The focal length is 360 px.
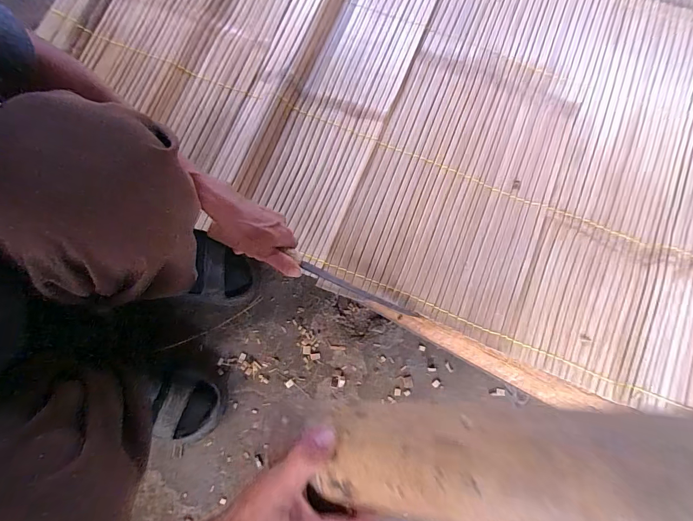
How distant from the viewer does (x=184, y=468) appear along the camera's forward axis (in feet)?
1.741

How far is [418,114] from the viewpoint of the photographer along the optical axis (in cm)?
62.1

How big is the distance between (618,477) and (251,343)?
0.482 metres

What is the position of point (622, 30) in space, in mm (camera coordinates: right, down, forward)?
(491, -412, 685)

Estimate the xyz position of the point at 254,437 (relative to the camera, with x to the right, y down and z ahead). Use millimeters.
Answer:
(-143, 273, 552)

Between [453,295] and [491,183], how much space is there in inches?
7.87

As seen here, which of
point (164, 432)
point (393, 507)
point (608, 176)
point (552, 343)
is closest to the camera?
point (393, 507)

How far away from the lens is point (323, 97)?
61.1 cm

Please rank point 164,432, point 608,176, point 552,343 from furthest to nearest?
point 608,176
point 552,343
point 164,432

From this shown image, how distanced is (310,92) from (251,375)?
474 mm

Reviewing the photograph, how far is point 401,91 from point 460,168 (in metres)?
0.167

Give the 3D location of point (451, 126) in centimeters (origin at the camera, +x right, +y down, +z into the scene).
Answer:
(17.4, -22.5, 62.2)

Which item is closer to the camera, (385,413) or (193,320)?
(385,413)

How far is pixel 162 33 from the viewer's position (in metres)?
0.623

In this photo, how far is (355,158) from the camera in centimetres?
60.7

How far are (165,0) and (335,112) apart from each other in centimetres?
37.8

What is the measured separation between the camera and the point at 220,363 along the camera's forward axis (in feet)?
1.849

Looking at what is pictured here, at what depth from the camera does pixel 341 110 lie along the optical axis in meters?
0.613

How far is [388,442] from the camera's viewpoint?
255 mm

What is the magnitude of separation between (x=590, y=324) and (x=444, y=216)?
0.271 m

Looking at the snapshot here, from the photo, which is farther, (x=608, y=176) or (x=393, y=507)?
(x=608, y=176)

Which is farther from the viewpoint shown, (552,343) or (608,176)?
(608,176)

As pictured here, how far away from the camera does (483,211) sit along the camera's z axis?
613 mm
